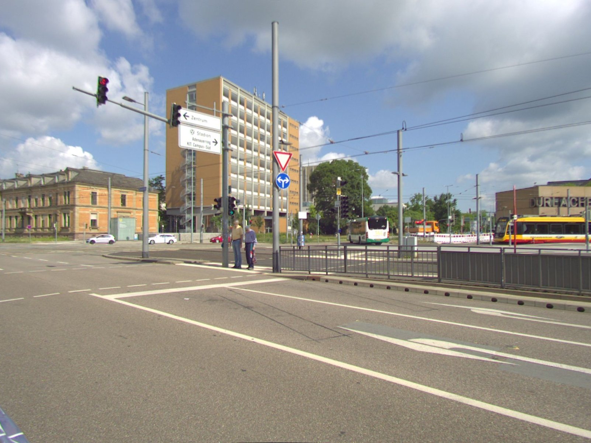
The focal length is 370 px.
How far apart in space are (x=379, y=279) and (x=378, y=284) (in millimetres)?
755

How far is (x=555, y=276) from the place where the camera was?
8.26 meters

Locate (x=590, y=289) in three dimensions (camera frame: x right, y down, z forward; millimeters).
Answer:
(6080, 1357, 7924)

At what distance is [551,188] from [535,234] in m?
12.2

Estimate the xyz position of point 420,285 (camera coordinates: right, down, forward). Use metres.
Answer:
(3.32, 1.65, 9.99)

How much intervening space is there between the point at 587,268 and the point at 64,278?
44.4 ft

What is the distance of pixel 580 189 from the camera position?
53.8 meters

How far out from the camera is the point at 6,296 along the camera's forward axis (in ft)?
25.6

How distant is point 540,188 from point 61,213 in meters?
81.0

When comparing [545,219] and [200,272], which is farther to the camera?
[545,219]

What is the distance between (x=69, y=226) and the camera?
67.8 meters

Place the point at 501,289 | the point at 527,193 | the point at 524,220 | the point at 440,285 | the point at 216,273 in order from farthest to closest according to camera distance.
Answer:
the point at 527,193 → the point at 524,220 → the point at 216,273 → the point at 440,285 → the point at 501,289

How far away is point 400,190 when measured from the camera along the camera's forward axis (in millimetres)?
21637

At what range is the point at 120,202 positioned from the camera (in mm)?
75007

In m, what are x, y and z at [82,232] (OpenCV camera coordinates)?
(-40.63, 2.03, 68.38)

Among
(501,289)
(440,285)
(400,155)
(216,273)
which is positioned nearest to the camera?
(501,289)

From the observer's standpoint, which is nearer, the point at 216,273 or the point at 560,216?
the point at 216,273

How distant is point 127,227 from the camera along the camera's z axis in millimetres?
67093

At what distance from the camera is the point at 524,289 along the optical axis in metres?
8.65

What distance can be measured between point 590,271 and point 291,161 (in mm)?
9088

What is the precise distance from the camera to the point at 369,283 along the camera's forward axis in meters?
10.4

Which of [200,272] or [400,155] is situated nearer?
[200,272]

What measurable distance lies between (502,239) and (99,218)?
69.0 m
